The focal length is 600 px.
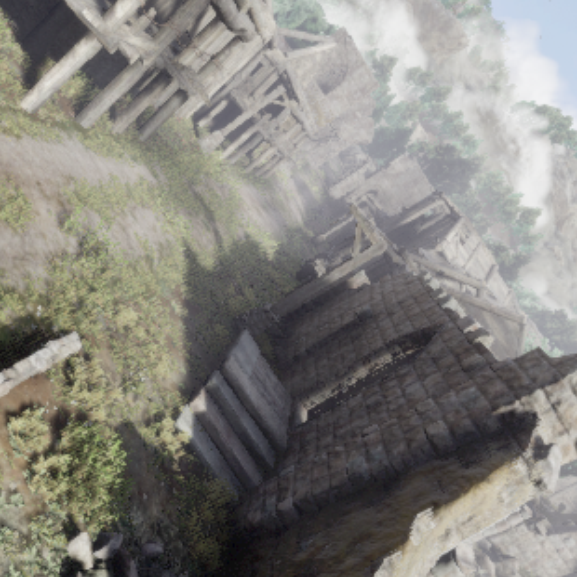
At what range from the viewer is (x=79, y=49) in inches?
495

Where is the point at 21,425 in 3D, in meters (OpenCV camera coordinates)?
(-3.57, 1.83, 7.43)

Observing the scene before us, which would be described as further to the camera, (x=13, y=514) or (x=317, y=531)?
(x=317, y=531)

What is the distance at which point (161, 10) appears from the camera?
1831 centimetres

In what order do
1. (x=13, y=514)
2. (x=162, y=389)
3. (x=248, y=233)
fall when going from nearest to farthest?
1. (x=13, y=514)
2. (x=162, y=389)
3. (x=248, y=233)

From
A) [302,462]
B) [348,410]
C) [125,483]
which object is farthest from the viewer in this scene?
[348,410]

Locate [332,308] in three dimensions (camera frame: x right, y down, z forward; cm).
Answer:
(148, 77, 2248)

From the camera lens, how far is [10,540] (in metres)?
6.37

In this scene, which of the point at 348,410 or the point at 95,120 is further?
the point at 95,120

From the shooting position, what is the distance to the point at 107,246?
1214 cm

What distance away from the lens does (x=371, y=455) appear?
406 inches

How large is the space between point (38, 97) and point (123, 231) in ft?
11.4

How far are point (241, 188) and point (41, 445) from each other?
25.9 m

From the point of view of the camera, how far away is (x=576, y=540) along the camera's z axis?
85.4 ft

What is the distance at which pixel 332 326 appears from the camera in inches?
758

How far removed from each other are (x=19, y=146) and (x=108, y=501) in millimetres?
7071

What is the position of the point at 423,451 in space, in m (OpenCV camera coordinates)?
(2.08, 2.62, 9.82)

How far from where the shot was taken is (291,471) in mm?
11319

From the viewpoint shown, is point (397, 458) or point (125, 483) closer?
point (125, 483)

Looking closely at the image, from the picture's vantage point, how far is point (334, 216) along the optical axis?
230ft

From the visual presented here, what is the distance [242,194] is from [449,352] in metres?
20.6

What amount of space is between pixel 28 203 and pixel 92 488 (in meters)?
5.34

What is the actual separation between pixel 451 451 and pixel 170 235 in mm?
9607
